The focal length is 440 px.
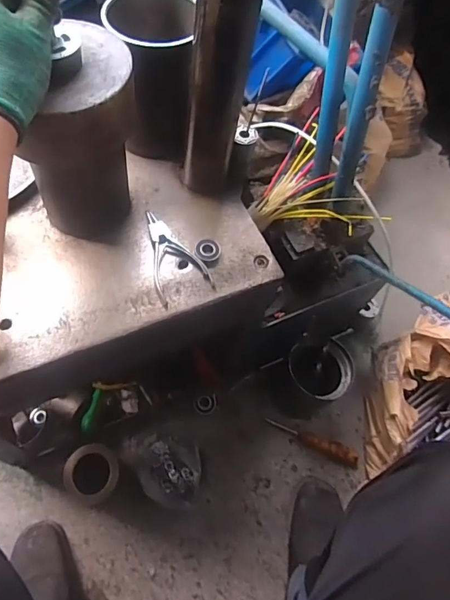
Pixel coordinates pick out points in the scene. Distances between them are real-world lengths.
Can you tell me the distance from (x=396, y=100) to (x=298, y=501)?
103.4 centimetres

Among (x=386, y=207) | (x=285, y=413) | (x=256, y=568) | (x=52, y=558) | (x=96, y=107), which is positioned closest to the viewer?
(x=96, y=107)

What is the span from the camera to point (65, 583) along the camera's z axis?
0.728m

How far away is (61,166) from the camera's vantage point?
42.4cm

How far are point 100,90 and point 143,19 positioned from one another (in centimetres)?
27.2

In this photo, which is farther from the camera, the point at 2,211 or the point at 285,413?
the point at 285,413

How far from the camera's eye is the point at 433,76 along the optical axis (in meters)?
1.306

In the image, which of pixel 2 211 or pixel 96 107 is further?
pixel 96 107

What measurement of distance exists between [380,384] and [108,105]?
0.727 metres

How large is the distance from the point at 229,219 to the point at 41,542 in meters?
0.627

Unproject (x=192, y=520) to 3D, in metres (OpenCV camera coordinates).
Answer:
(-0.062, 0.396, 0.835)

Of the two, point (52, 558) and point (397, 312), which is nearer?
point (52, 558)

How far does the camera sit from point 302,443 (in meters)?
0.916

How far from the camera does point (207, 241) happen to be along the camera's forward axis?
0.567 m

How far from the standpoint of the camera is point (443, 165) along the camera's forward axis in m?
1.339

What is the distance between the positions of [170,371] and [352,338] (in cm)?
42.3

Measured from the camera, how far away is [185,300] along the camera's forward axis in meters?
0.542

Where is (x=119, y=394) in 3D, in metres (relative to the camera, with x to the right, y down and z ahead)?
(-0.220, 0.192, 0.909)

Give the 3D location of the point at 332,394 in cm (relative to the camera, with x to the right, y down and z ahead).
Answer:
(19.2, 16.8, 83.2)

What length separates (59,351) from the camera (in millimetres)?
493

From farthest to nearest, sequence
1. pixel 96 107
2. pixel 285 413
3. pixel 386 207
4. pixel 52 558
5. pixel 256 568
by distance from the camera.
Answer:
pixel 386 207 → pixel 285 413 → pixel 256 568 → pixel 52 558 → pixel 96 107

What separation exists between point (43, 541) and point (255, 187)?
27.88 inches

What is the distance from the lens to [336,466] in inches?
35.85
